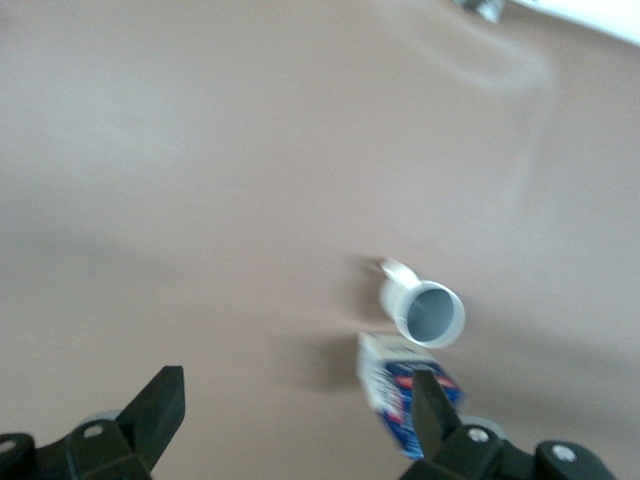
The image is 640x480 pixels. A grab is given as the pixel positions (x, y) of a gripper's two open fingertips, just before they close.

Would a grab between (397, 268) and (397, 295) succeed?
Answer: No

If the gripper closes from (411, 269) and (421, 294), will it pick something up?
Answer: Yes

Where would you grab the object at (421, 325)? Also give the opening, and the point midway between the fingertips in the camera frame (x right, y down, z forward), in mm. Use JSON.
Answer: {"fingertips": [[400, 335], [436, 279]], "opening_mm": 90, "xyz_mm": [128, 85, 521]}

